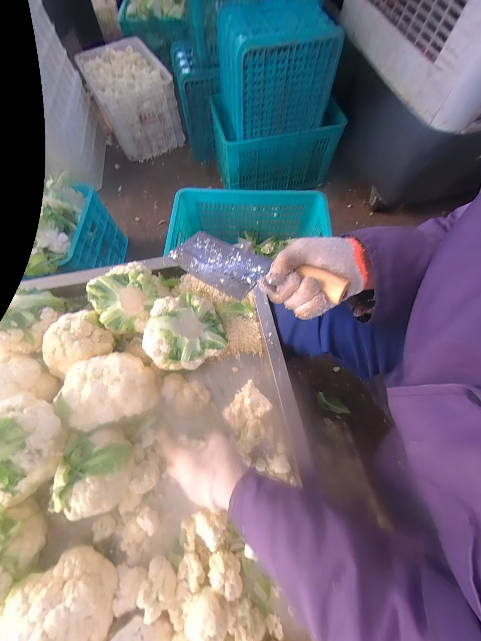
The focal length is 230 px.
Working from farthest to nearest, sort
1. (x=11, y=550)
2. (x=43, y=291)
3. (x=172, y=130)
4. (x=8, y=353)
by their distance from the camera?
(x=172, y=130), (x=43, y=291), (x=8, y=353), (x=11, y=550)

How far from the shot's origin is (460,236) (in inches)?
8.82

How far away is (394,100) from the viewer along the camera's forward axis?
0.843 meters

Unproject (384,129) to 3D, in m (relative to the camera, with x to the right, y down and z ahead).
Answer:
(0.596, -0.792, 0.945)

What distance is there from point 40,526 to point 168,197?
1.177m

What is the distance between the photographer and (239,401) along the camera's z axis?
479mm

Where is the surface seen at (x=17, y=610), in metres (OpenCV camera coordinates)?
(-0.309, 0.403, 0.316)

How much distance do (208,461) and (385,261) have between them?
36.9cm

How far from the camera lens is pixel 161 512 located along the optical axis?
437 millimetres

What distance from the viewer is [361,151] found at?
1.061 metres

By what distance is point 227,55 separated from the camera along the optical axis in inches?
27.25

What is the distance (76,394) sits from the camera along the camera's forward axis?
0.394 metres

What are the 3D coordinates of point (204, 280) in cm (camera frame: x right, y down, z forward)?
(-4.9, -5.6, 31.3)

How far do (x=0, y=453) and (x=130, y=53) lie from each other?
160.5 cm

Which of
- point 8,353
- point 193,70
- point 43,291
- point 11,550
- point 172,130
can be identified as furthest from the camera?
point 172,130

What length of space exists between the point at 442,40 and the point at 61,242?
1330 millimetres

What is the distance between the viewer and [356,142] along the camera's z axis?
1.036m

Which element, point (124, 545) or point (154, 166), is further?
point (154, 166)

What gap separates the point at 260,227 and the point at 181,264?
0.682 m

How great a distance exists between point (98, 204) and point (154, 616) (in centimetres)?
106.7

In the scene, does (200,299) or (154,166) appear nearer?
(200,299)

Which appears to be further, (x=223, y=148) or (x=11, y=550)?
(x=223, y=148)

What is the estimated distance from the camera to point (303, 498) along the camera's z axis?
311 millimetres
